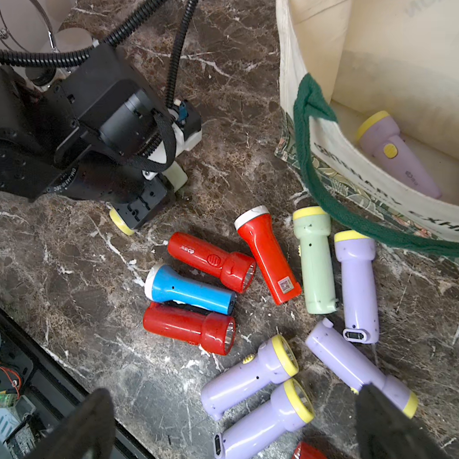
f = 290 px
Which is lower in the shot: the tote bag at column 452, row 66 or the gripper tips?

the gripper tips

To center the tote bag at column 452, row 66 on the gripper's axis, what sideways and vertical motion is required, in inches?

right by 8.8, up by 3.9

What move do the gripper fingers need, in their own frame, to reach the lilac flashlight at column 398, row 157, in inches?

right by 7.6, up by 0.3, forward by 11.5

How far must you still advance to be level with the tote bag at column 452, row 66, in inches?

11.2

